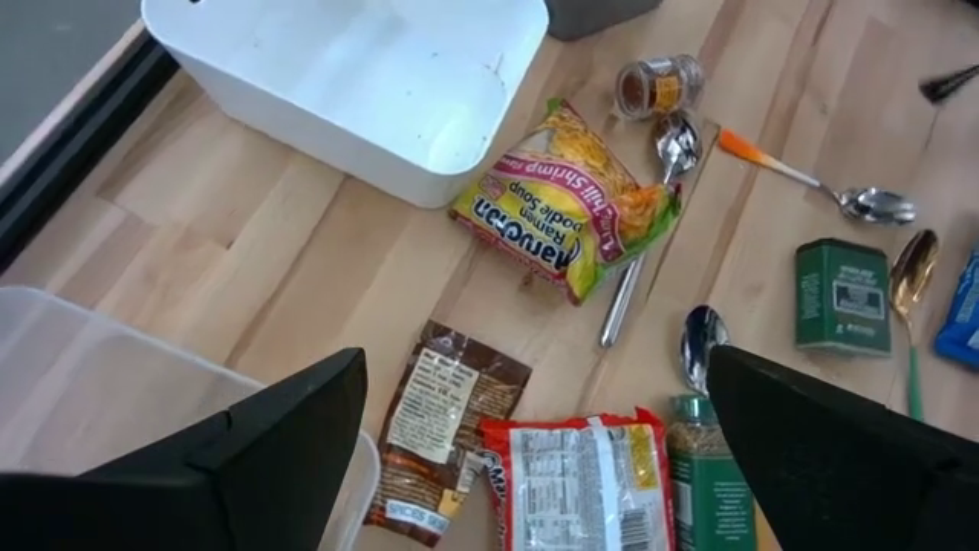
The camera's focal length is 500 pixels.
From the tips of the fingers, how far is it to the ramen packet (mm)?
196
